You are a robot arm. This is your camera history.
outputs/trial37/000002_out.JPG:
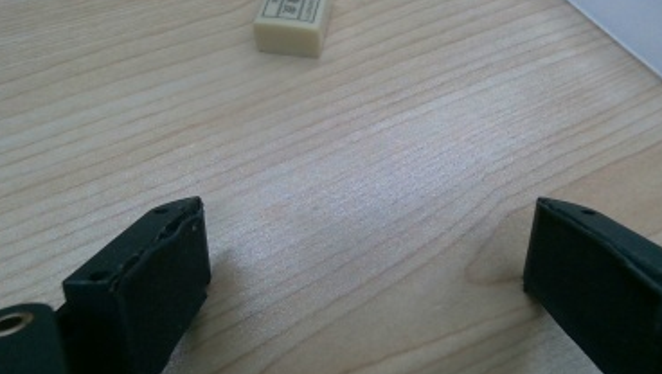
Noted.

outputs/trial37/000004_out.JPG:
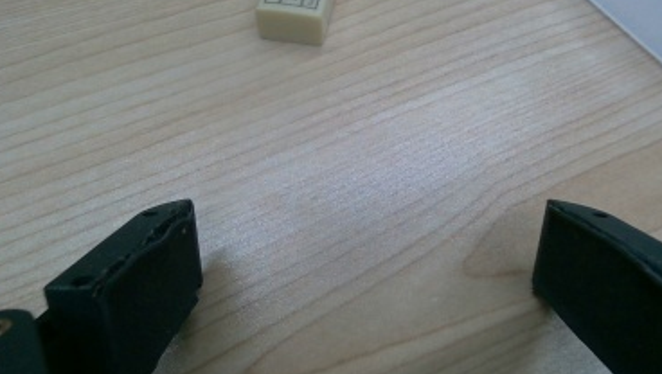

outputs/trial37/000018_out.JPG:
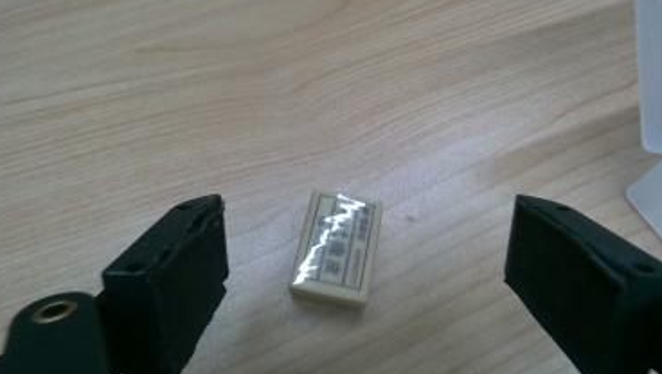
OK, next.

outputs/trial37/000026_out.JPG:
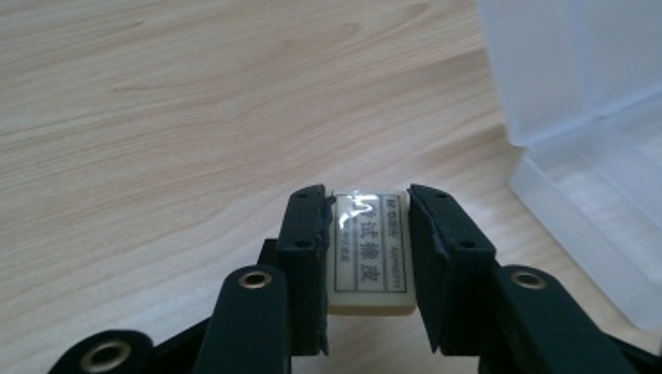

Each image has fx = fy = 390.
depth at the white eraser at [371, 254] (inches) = 4
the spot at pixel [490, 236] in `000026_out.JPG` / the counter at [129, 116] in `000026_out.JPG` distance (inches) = 7
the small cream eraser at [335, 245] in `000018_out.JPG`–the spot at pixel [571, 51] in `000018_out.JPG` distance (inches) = 6
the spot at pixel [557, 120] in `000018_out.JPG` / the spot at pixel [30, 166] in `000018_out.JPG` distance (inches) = 8
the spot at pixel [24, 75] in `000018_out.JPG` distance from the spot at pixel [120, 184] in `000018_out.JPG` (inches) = 3
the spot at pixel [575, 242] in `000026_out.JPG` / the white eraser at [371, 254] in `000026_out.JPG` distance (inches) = 4
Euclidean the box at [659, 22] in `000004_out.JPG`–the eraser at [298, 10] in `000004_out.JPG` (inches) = 5
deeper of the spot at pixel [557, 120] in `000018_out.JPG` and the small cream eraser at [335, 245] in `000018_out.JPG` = spot at pixel [557, 120] in `000018_out.JPG`
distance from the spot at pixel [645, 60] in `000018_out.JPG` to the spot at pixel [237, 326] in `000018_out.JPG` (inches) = 6
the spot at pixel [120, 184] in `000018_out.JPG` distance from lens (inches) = 5
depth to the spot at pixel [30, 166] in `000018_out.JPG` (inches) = 5
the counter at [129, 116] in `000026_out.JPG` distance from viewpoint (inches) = 8
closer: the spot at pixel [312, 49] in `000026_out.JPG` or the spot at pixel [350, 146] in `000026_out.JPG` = spot at pixel [350, 146] in `000026_out.JPG`
